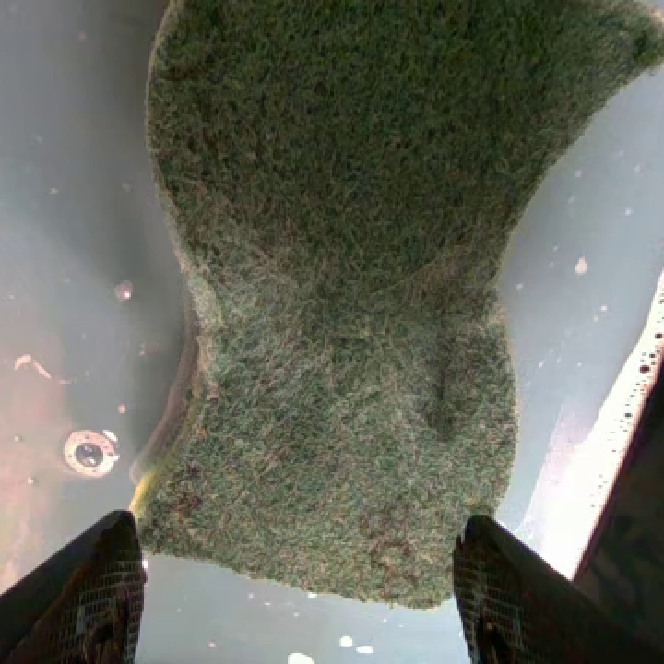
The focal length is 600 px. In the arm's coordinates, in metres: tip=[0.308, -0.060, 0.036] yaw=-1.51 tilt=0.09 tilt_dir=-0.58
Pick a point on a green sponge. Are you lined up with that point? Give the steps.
Green sponge: at (353, 316)
Going straight down, the gripper lands at: (289, 477)
Error right in the picture ≈ 0.011 m
Error up in the picture ≈ 0.031 m
Picture right, in the arm's axes = (cos(yaw), sin(yaw)) = (cos(-1.51), sin(-1.51)) = (0.061, -0.998)
Picture up, in the arm's axes = (-sin(yaw), cos(yaw)) = (0.998, 0.061)
Move = error right * picture right + error up * picture up = 0.011 * (0.061, -0.998) + 0.031 * (0.998, 0.061) = (0.032, -0.009) m
New position = tip + move = (0.308, -0.060) + (0.032, -0.009) = (0.340, -0.069) m
Length of the move = sqrt(0.032^2 + (-0.009)^2) = 0.033 m
Lined up (within 0.02 m)? 0.033 >= 0.02, so no
